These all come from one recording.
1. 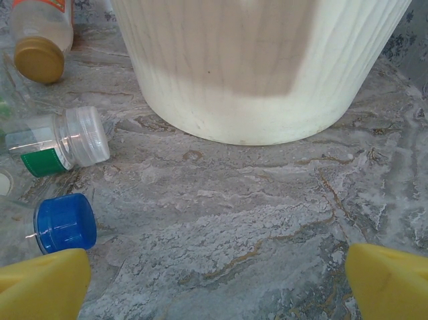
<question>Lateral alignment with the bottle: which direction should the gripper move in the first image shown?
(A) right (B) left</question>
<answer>B</answer>
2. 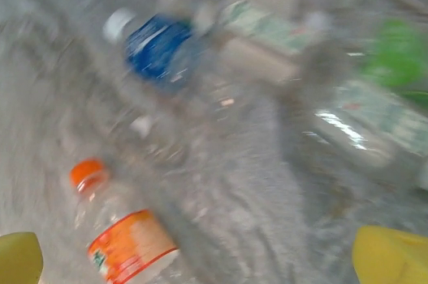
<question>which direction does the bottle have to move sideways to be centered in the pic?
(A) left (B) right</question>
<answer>B</answer>
